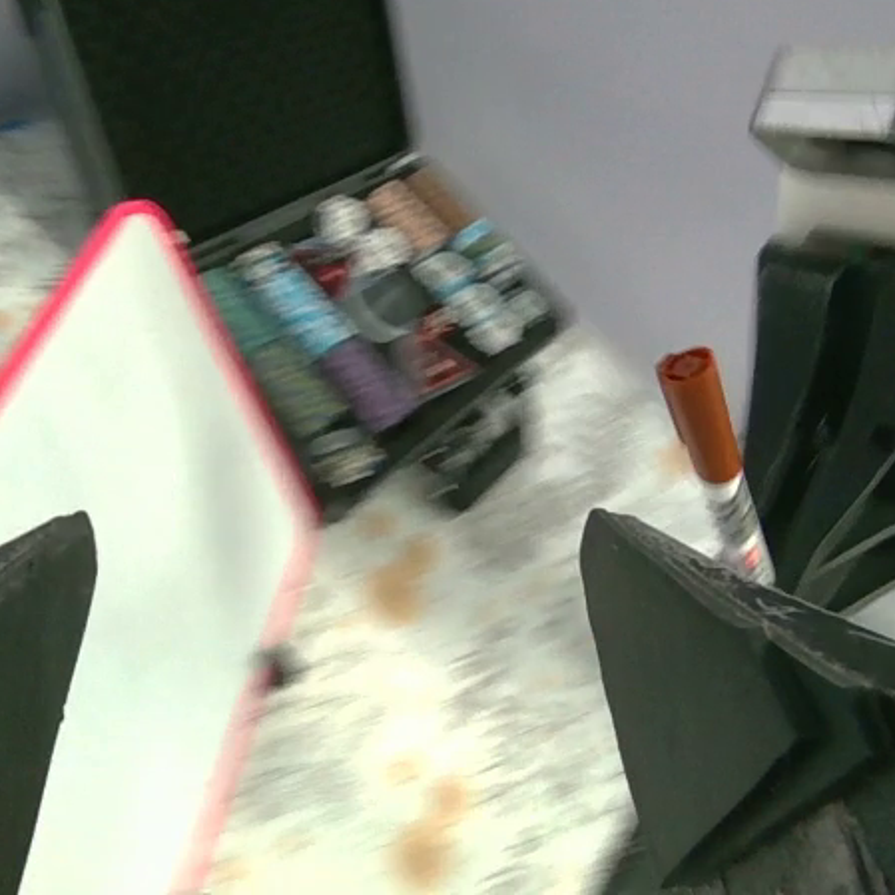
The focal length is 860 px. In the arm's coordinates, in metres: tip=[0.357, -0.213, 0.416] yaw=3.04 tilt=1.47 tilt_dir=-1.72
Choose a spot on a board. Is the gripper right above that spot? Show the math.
Board: pixel (140, 515)
Going straight down, the gripper lands at: (80, 805)
Offset right in the image ≈ 0.001 m
Offset up in the image ≈ 0.120 m
Image right, in the arm's axes = (cos(yaw), sin(yaw)) = (cos(3.04), sin(3.04)) = (-0.995, 0.101)
Image up, in the arm's axes = (-sin(yaw), cos(yaw)) = (-0.101, -0.995)
Move = offset right · image right + offset up · image up = 0.001 · (-0.995, 0.101) + 0.120 · (-0.101, -0.995) = (-0.013, -0.119) m
New position = tip + move = (0.357, -0.213) + (-0.013, -0.119) = (0.344, -0.332) m
Distance to move = √((-0.013)² + (-0.119)²) = 0.120 m
Lined up (within 0.02 m)? 0.120 ≥ 0.02, so no
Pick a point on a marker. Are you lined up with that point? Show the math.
Marker: pixel (710, 461)
Going straight down, the gripper lands at: (80, 805)
Offset right in the image ≈ 0.098 m
Offset up in the image ≈ 0.041 m
Image right, in the arm's axes = (cos(yaw), sin(yaw)) = (cos(3.04), sin(3.04)) = (-0.995, 0.101)
Image up, in the arm's axes = (-sin(yaw), cos(yaw)) = (-0.101, -0.995)
Move = offset right · image right + offset up · image up = 0.098 · (-0.995, 0.101) + 0.041 · (-0.101, -0.995) = (-0.102, -0.031) m
New position = tip + move = (0.357, -0.213) + (-0.102, -0.031) = (0.255, -0.244) m
Distance to move = √((-0.102)² + (-0.031)²) = 0.107 m
Lined up (within 0.02 m)? 0.107 ≥ 0.02, so no
